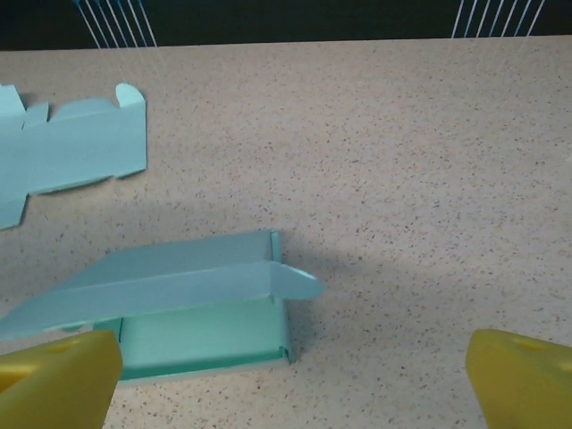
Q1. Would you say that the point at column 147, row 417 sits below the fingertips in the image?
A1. yep

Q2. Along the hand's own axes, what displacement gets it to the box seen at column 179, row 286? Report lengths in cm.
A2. left 6.1cm, then down 4.5cm, then forward 8.5cm

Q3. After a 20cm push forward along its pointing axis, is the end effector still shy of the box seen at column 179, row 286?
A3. nope

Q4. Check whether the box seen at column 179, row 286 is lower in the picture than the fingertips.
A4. nope

